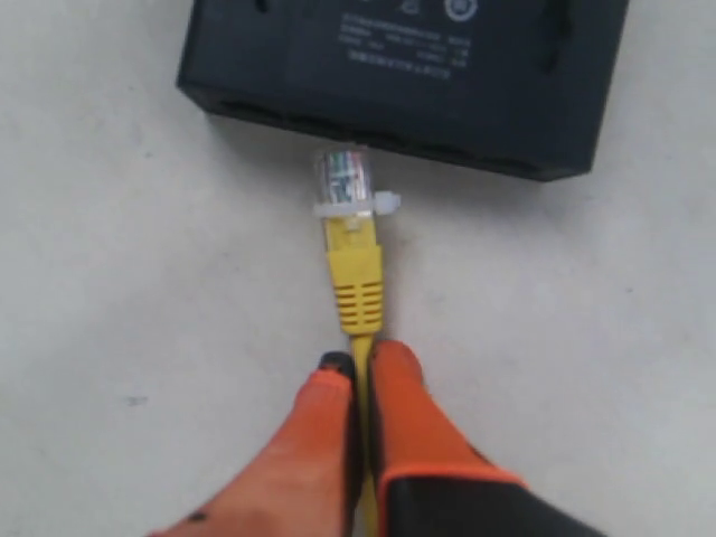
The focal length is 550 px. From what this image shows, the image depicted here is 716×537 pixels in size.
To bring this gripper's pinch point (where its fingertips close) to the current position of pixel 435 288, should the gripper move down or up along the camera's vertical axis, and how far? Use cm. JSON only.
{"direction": "up", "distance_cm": 2.4}

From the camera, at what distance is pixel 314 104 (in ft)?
0.330

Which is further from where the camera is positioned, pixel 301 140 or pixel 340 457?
pixel 301 140

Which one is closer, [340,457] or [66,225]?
[340,457]

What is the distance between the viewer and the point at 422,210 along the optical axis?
0.128 meters

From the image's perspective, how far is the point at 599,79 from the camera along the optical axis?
0.103 meters

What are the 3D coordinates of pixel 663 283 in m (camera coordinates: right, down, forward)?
(0.072, 0.009, 0.130)

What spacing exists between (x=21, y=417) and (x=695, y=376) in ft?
0.508

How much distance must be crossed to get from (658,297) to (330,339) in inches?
3.04

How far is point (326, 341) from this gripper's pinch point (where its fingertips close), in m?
0.016

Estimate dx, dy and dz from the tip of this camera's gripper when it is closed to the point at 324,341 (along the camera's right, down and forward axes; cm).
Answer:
(-0.9, -1.2, 0.7)

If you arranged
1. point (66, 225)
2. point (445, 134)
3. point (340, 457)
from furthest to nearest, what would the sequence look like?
point (66, 225) → point (445, 134) → point (340, 457)

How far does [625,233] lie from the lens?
0.425 ft

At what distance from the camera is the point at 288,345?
12.7cm

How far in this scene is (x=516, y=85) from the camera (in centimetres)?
10.2

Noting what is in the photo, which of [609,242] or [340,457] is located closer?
[340,457]

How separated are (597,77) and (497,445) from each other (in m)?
0.083

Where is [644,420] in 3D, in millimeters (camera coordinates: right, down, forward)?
(67, 40, 130)

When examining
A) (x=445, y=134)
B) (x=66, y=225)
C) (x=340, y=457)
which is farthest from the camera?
(x=66, y=225)

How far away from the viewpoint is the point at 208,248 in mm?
126

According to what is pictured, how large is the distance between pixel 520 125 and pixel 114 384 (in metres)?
0.103

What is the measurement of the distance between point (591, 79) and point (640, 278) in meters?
0.052

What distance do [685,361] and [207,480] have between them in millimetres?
114

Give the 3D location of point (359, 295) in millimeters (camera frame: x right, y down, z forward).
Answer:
(1, 10, 112)

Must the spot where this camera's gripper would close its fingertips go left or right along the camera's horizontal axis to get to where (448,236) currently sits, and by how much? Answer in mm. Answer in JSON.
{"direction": "right", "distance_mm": 20}

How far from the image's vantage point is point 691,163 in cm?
13.0

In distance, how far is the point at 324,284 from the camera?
127 millimetres
